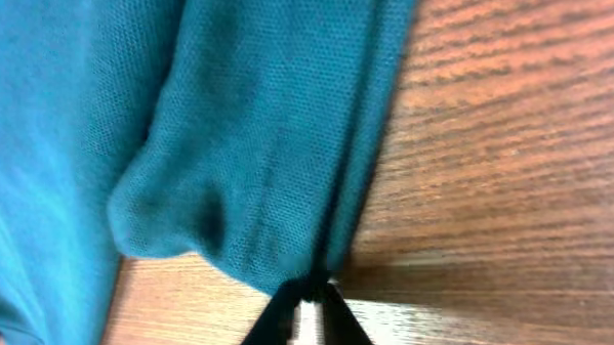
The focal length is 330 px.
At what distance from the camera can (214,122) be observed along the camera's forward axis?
0.295 ft

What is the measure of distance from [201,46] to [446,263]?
0.257ft

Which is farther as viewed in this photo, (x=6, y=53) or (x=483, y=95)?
(x=6, y=53)

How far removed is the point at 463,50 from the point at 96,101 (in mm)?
95

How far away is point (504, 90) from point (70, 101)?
0.407 ft

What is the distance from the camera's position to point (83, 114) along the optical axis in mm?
99

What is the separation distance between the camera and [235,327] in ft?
0.436

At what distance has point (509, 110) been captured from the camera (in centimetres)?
6.1

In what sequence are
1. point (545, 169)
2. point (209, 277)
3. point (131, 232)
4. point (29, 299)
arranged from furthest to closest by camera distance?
point (29, 299) → point (209, 277) → point (131, 232) → point (545, 169)

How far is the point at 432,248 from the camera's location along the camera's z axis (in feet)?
0.258

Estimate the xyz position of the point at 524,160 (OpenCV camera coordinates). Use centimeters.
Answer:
(4.2, -0.2, 6.3)

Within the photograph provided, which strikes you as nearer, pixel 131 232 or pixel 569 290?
pixel 569 290

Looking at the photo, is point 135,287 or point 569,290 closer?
point 569,290

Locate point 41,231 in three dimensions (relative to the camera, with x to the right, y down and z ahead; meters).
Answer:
(-0.143, 0.032, 0.178)

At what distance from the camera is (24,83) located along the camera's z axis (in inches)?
5.03

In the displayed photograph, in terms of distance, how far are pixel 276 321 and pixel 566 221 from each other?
0.060 metres

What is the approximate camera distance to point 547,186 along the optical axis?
6.3 cm

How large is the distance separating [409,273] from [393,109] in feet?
0.139

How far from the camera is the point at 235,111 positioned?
0.087 metres

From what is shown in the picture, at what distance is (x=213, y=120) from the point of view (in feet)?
0.294

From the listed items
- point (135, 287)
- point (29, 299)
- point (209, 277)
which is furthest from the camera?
point (29, 299)

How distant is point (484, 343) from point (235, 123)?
84 mm

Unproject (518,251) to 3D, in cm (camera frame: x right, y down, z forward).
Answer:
(4.5, 1.7, 6.9)
